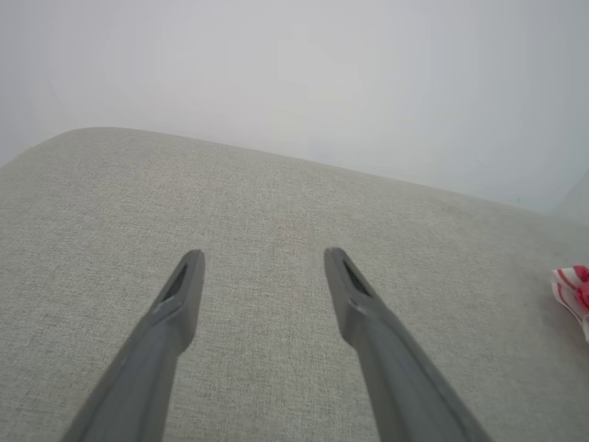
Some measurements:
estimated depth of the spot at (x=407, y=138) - 0.646m.
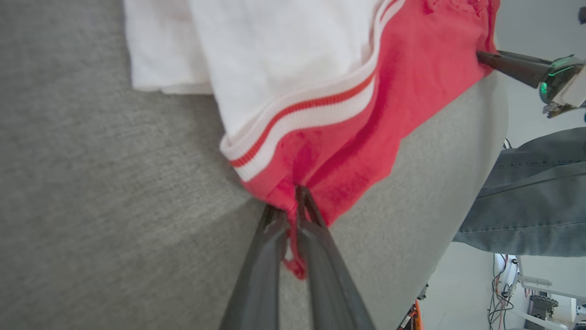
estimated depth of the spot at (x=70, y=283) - 0.071m.
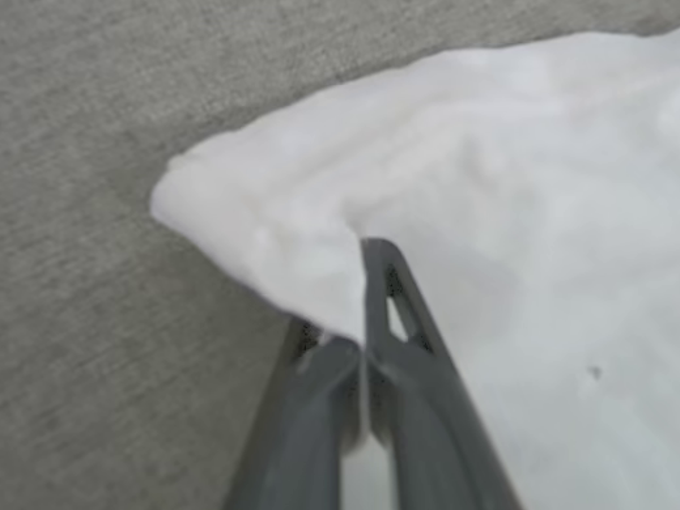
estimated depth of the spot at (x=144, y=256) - 0.113m.
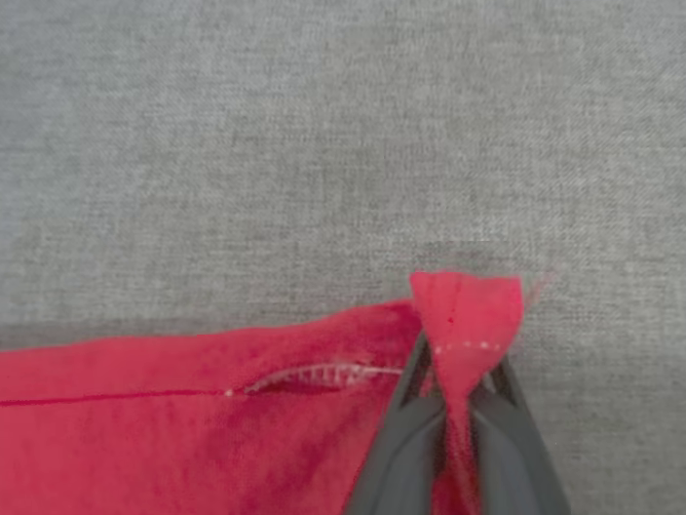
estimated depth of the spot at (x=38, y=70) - 0.166m.
